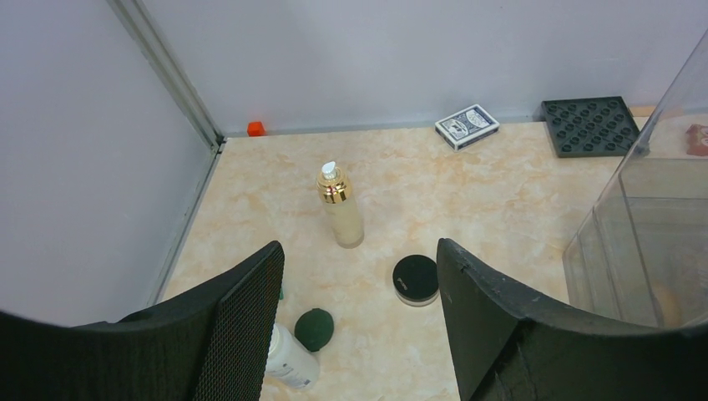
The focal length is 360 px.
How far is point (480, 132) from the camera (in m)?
0.606
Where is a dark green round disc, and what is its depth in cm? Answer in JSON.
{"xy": [316, 322], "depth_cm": 46.5}
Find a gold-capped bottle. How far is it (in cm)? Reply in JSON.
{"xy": [335, 190], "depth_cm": 43.2}
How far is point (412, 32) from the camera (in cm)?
55.6
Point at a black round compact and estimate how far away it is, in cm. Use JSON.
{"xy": [417, 267], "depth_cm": 46.9}
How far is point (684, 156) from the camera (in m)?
0.253
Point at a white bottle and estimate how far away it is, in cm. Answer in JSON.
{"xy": [290, 365], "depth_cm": 34.9}
